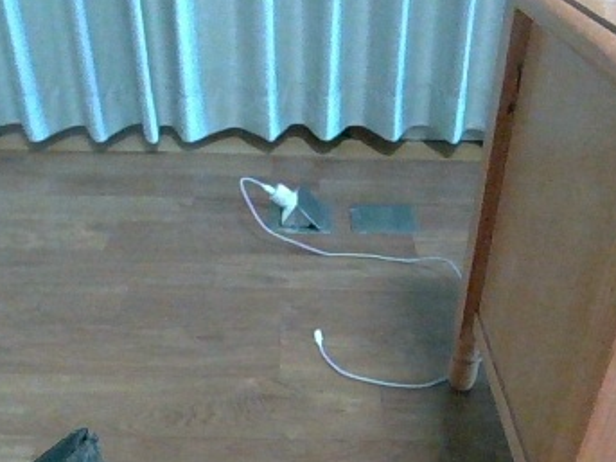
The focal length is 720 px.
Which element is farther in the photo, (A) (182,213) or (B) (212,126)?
(B) (212,126)

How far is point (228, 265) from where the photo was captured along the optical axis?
1210mm

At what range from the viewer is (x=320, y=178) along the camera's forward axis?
155.6cm

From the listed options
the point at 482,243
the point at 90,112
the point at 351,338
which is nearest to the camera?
the point at 482,243

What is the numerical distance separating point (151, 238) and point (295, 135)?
0.58 meters

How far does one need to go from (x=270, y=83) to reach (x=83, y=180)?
0.44 m

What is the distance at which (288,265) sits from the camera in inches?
47.90

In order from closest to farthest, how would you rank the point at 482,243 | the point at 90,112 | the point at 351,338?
the point at 482,243 < the point at 351,338 < the point at 90,112

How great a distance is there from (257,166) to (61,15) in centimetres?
49.4

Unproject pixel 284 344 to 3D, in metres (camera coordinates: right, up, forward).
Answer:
(-0.033, -0.163, 1.017)

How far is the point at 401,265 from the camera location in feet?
4.04

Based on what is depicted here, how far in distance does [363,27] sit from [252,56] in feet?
0.80

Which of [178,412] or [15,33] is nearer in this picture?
[178,412]

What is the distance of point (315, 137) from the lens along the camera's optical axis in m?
1.74

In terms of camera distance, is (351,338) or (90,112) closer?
(351,338)

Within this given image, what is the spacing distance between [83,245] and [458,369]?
0.70 meters

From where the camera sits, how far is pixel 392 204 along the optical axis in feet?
4.78

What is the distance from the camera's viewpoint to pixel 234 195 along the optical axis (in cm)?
146.4

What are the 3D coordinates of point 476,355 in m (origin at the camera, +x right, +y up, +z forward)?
(0.216, -0.159, 0.902)

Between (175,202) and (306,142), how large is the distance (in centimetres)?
43.0

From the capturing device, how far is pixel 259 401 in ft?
2.97

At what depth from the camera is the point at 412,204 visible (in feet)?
4.79

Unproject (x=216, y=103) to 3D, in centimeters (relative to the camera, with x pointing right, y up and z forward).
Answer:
(-20.2, 27.8, 163.4)
